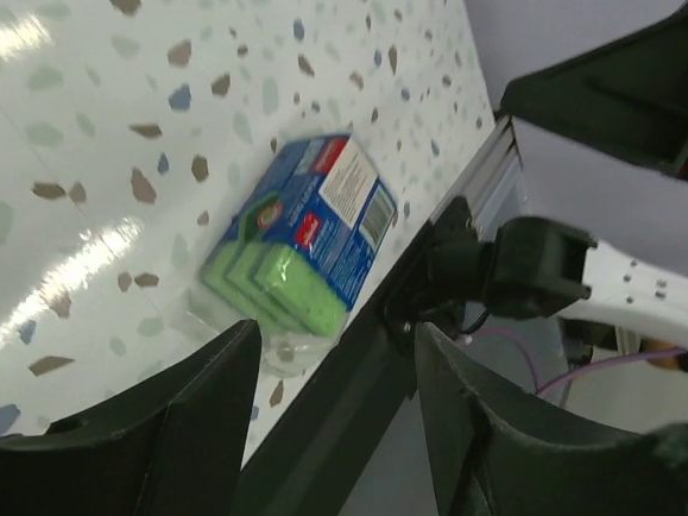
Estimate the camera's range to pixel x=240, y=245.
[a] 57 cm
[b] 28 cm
[b] 28 cm

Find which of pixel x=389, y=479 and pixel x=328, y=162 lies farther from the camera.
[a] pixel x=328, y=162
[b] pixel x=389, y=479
[b] pixel x=389, y=479

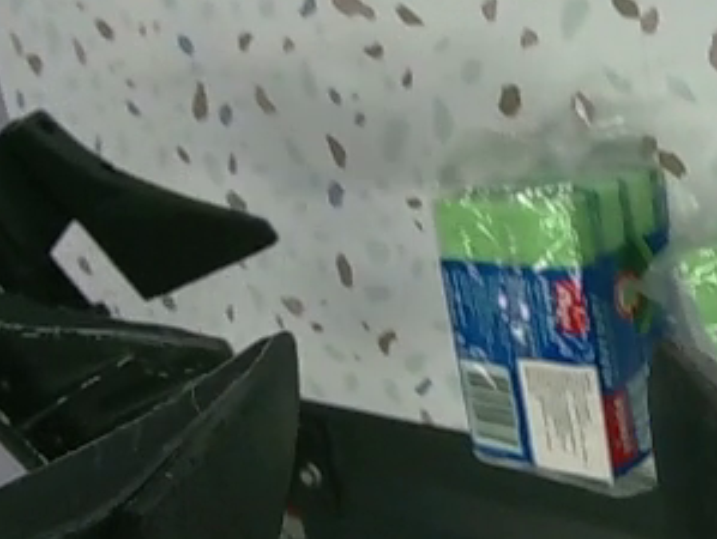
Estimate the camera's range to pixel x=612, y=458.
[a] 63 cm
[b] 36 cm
[b] 36 cm

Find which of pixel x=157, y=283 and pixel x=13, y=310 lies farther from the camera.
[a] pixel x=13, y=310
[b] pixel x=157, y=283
[b] pixel x=157, y=283

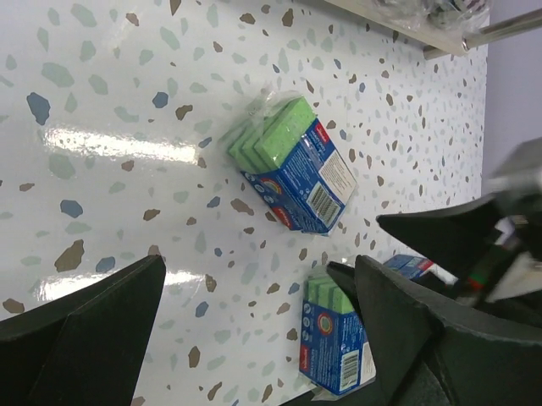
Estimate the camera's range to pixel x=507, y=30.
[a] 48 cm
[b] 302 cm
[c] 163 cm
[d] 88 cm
[a] 48 cm

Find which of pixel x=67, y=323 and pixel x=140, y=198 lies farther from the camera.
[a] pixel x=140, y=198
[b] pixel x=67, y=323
[a] pixel x=140, y=198

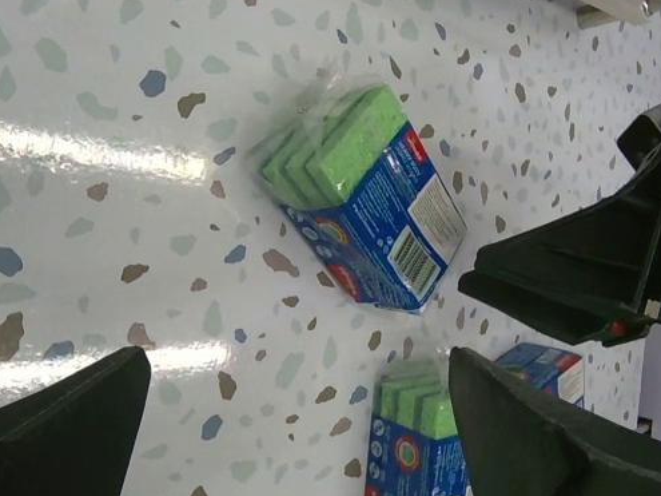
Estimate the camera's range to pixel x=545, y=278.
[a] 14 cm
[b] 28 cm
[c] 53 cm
[b] 28 cm

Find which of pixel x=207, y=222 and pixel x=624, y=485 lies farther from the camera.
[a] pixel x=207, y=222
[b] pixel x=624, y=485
[a] pixel x=207, y=222

